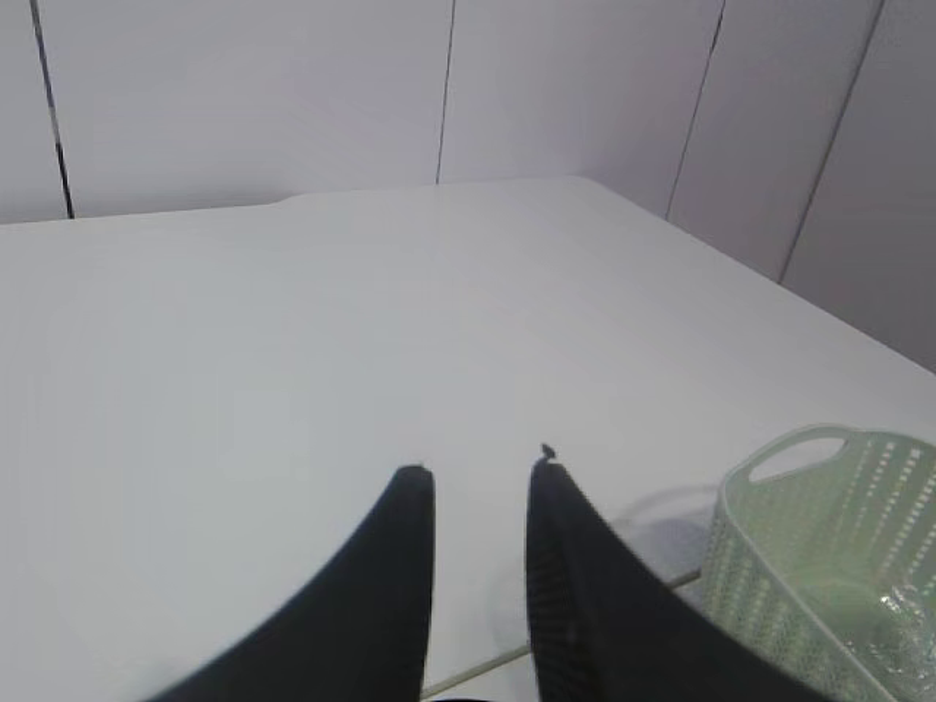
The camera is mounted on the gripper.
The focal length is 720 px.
(1) how far to strafe and how far to raise or lower to aim at the basket @ 819,549
Measure in centimeters. Roughly is fine.
Solution: 19 centimeters to the right / 18 centimeters down.
(2) remaining end effector advance to the basket @ 819,549? Measure in centimeters. Roughly is fine.
Solution: 22 centimeters.
